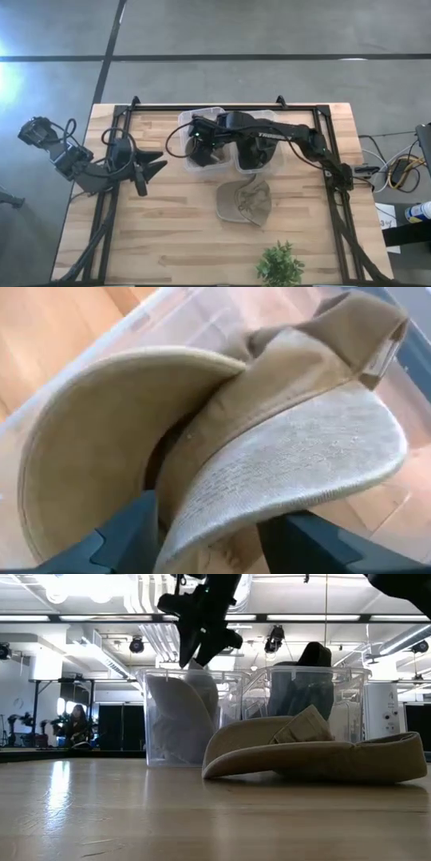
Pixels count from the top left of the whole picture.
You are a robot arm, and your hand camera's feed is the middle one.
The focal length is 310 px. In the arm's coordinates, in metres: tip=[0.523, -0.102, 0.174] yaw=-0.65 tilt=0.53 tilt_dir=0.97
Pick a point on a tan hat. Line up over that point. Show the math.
Tan hat: pixel (261, 448)
Going straight down, the gripper lands at: (214, 508)
Offset right in the picture: about 0.017 m
Offset up in the picture: about 0.022 m
Picture right, in the arm's axes = (cos(yaw), sin(yaw)) = (cos(-0.65), sin(-0.65)) = (0.796, -0.605)
Picture up, in the arm's axes = (-sin(yaw), cos(yaw)) = (0.605, 0.796)
Move = offset right * picture right + offset up * picture up = 0.017 * (0.796, -0.605) + 0.022 * (0.605, 0.796) = (0.027, 0.007) m
Goal = tip + move = (0.523, -0.102) + (0.027, 0.007) = (0.550, -0.095) m
Distance to move = sqrt(0.027^2 + 0.007^2) = 0.028 m
Lined up before moving (within 0.02 m)? 0.028 >= 0.02, so no
